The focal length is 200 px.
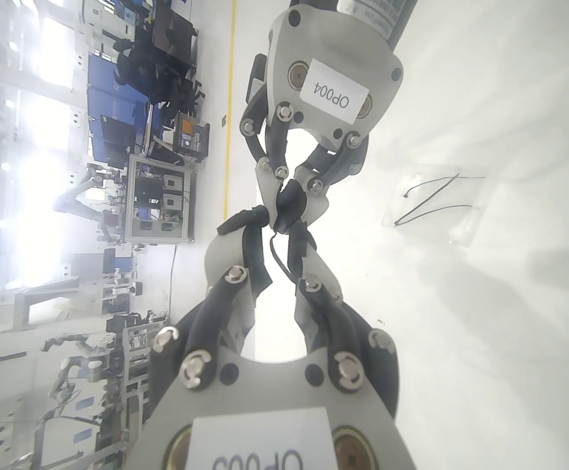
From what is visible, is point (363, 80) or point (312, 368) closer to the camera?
point (312, 368)

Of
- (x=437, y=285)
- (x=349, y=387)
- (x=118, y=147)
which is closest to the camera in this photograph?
(x=349, y=387)

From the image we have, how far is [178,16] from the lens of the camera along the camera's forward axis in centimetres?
339.8

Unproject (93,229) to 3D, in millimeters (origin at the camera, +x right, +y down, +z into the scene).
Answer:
(-3766, -72, 4139)

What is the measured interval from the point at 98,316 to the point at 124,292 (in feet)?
2.031

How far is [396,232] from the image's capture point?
0.323 metres

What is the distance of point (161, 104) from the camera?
329.0 centimetres

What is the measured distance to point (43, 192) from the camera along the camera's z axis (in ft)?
11.001

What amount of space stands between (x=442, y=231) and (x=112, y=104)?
4757mm

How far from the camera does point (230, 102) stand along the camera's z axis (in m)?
2.407

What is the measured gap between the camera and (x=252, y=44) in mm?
2070

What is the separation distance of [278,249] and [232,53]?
9.836 feet

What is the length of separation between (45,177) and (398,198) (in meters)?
5.117

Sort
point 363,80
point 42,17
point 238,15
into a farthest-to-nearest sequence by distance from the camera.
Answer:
point 42,17
point 238,15
point 363,80

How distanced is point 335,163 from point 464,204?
0.822 ft

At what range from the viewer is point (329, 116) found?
0.114 metres

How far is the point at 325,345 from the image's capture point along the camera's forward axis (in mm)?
70

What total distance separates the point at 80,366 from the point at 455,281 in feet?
14.794

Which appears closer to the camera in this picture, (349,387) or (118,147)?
(349,387)

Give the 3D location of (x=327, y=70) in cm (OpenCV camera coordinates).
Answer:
(2.8, -8.4, 10.2)

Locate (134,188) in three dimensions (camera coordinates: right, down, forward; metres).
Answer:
(-2.060, -0.660, 2.926)

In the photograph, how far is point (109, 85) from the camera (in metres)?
3.265

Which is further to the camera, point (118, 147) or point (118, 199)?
point (118, 199)
